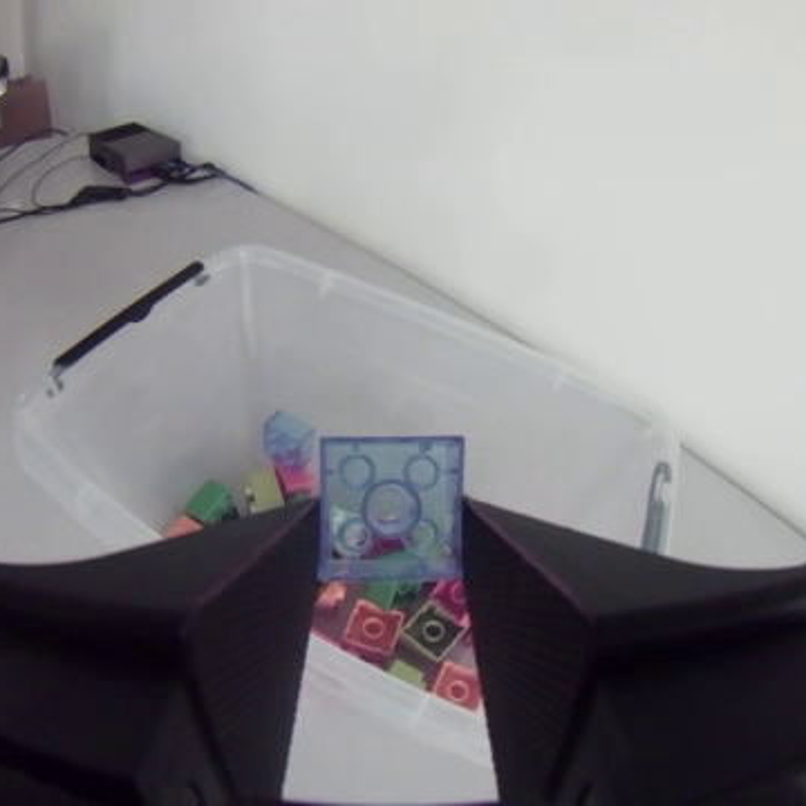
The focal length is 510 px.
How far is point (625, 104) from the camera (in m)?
0.373
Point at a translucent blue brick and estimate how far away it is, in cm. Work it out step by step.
Pixel: (388, 502)
Opposite edges: (391, 437), (391, 580)
Apparent span = 580 - 437 = 143 px
Real span: about 3.0 cm
Depth = focal length * real span / apparent span = 510 * 3.0 / 143 = 10.7 cm
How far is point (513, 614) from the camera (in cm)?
6.5
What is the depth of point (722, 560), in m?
0.375
